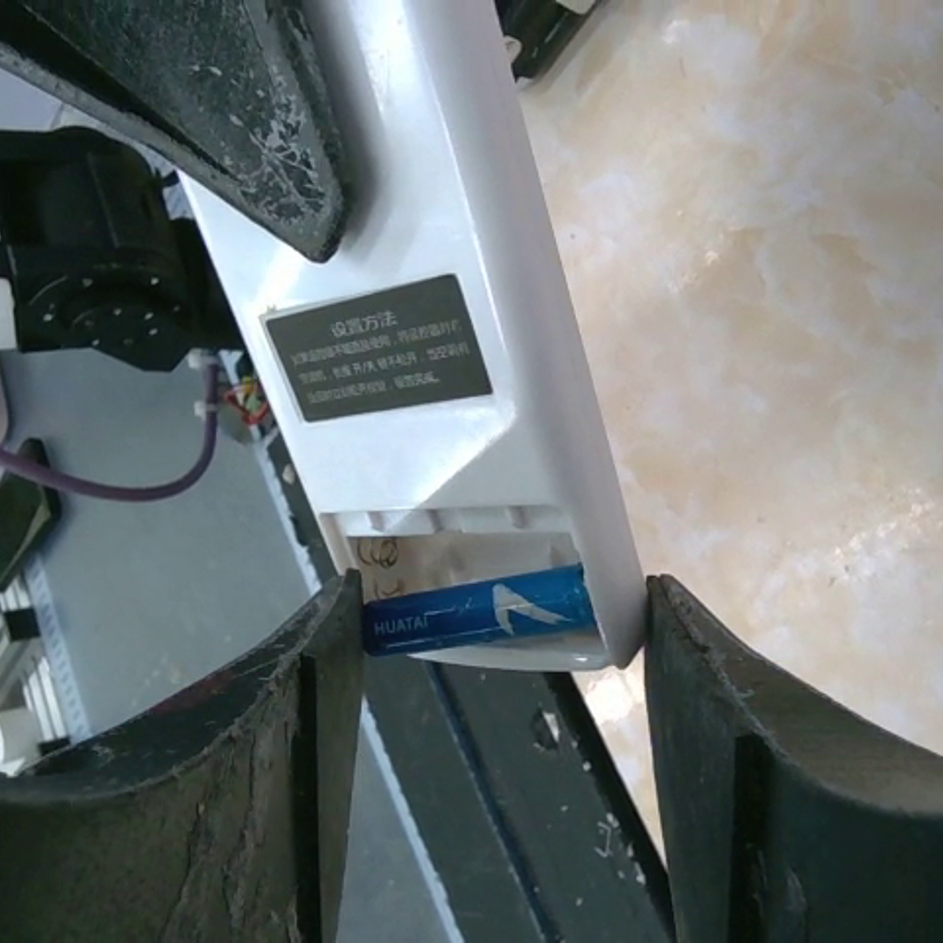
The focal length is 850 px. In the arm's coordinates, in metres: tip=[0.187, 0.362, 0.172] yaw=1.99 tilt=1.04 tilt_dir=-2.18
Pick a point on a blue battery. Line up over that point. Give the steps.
Blue battery: pixel (535, 604)
Going straight down, the gripper lands at: (510, 594)
Error right in the picture ≈ 0.015 m
Error up in the picture ≈ 0.001 m
Picture right, in the arm's axes = (cos(yaw), sin(yaw)) = (cos(1.99), sin(1.99)) = (-0.407, 0.913)
Picture up, in the arm's axes = (-sin(yaw), cos(yaw)) = (-0.913, -0.407)
Move = error right × picture right + error up × picture up = 0.015 × (-0.407, 0.913) + 0.001 × (-0.913, -0.407) = (-0.007, 0.013) m
Target = tip + move = (0.187, 0.362) + (-0.007, 0.013) = (0.180, 0.375) m
Distance to move = √((-0.007)² + 0.013²) = 0.015 m
Lined up before the move (within 0.02 m)? 0.015 < 0.02, so yes
